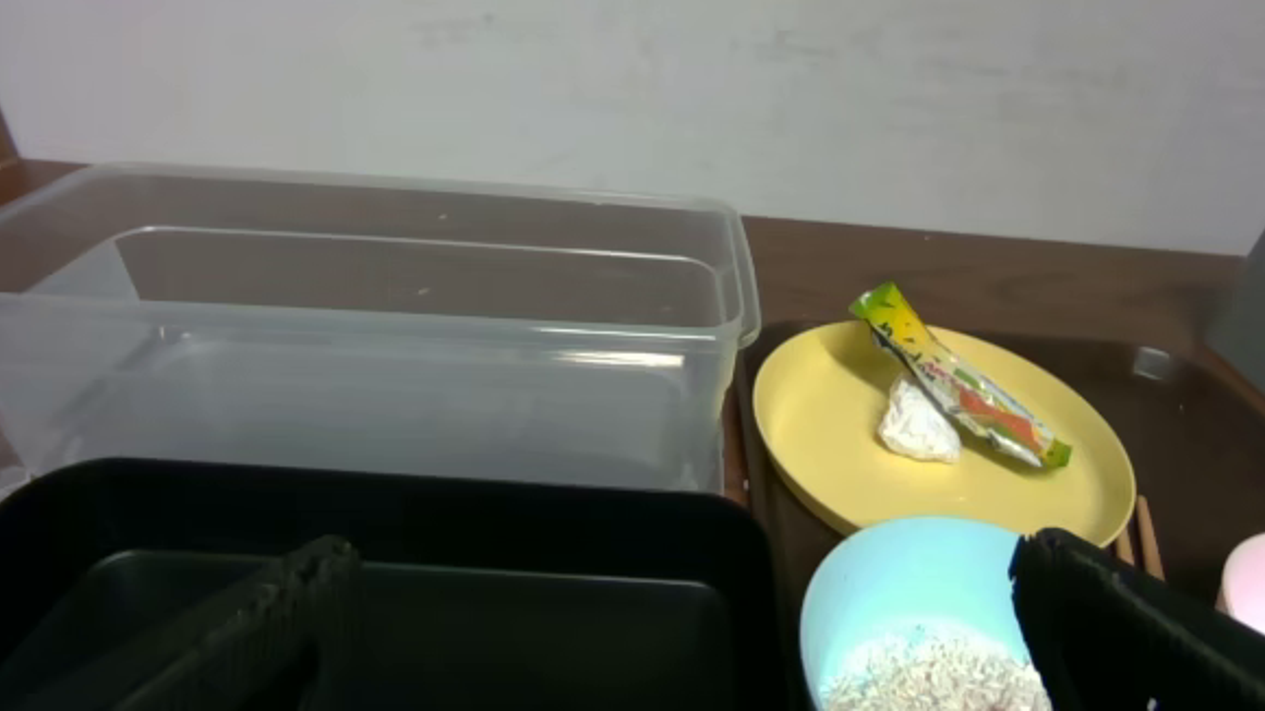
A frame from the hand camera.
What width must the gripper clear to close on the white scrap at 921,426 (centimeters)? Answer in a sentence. The physical width of the white scrap at 921,426 comes out to 3.9 cm.
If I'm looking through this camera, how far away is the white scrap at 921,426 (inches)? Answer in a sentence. The depth of the white scrap at 921,426 is 13.9 in.
